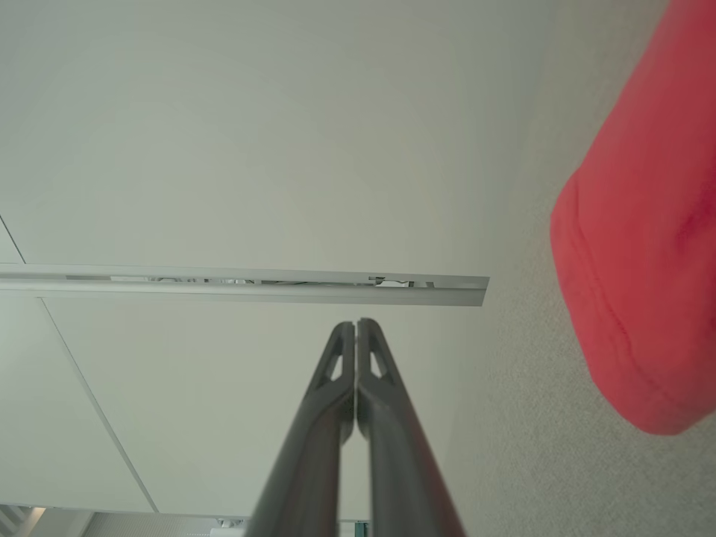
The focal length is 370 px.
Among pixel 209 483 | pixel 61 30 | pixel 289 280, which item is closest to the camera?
pixel 61 30

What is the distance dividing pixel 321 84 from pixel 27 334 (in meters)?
0.837

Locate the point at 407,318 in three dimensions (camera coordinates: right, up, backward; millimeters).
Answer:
(113, -113, -839)

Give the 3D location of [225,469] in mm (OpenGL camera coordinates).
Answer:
(-412, -622, -1083)

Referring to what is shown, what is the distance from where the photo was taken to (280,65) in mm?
609

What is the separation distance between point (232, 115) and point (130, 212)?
0.263 metres

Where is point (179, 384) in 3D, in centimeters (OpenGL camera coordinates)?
(-45.0, -29.1, -89.4)

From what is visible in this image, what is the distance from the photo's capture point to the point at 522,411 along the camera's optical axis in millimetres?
302

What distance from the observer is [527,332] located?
306 millimetres

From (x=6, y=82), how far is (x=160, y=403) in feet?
2.424

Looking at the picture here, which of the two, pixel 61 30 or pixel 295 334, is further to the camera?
pixel 295 334

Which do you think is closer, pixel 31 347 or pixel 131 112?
pixel 131 112

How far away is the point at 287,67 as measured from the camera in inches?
24.00

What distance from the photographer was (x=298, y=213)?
2.379 feet

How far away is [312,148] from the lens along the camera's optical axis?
26.31 inches

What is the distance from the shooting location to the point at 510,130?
2.133 feet

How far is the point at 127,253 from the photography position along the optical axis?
2.356ft

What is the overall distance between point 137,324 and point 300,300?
1.182ft

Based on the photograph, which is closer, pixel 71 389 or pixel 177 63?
pixel 177 63

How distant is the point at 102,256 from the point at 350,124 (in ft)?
1.795

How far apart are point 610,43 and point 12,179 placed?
883 mm

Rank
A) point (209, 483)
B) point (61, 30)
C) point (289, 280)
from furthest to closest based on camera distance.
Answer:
1. point (209, 483)
2. point (289, 280)
3. point (61, 30)

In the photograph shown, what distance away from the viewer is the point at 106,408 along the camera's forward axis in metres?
0.919
